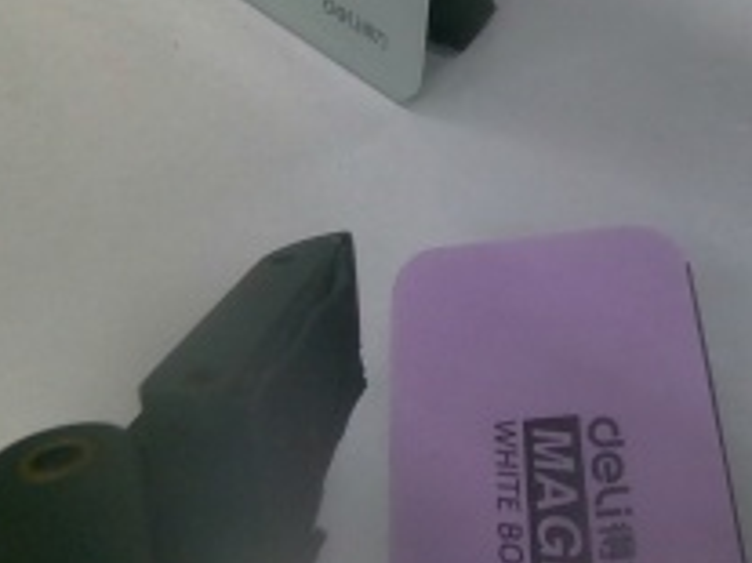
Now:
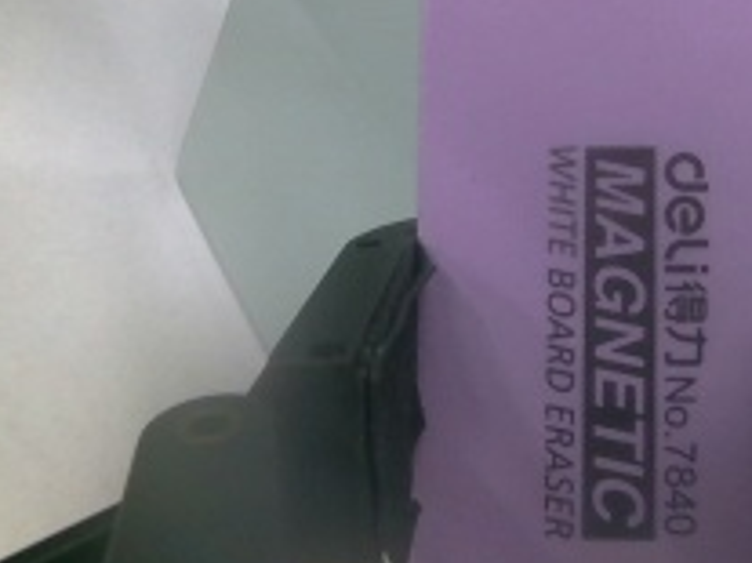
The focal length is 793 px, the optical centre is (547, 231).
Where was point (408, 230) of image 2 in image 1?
moved
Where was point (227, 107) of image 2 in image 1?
out of view
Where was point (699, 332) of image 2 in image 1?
moved
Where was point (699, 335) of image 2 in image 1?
moved
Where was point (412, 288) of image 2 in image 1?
on the gripper
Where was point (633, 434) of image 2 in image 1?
moved
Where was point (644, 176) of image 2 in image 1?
moved
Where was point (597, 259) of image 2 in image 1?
moved
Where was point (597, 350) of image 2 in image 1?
moved
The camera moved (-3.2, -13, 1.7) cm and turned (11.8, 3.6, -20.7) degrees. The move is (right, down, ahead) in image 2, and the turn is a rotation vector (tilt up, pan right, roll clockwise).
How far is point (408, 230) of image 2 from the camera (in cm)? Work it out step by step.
Match in image 1: it moved, so can't triangulate
Estimated depth ≈ 9.4 cm
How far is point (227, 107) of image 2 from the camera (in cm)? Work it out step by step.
Match in image 1: out of view, so can't triangulate
Estimated depth ≈ 23.8 cm
